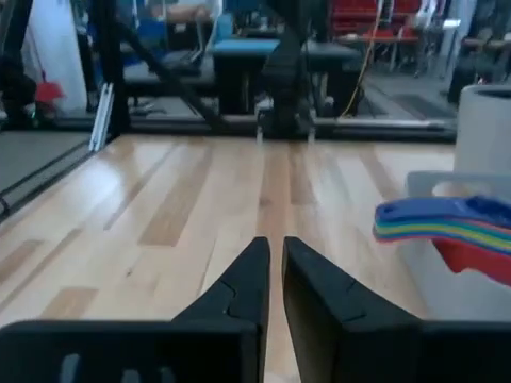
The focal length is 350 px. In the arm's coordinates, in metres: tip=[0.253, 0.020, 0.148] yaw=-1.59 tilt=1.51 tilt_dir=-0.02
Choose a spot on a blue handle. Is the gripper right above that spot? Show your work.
Blue handle: at (479, 207)
Where the gripper would land: below the image
Offset right in the image ≈ 0.203 m
Offset up in the image ≈ 0.192 m
Image right, in the arm's axes = (cos(yaw), sin(yaw)) = (cos(-1.59), sin(-1.59)) = (-0.019, -1.000)
Image up, in the arm's axes = (-sin(yaw), cos(yaw)) = (1.000, -0.019)
Move = offset right × image right + offset up × image up = 0.203 × (-0.019, -1.000) + 0.192 × (1.000, -0.019) = (0.188, -0.207) m
Goal = tip + move = (0.253, 0.020) + (0.188, -0.207) = (0.441, -0.187) m
Length of the move = √(0.188² + (-0.207)²) = 0.280 m
Lined up (within 0.02 m)? 0.280 ≥ 0.02, so no
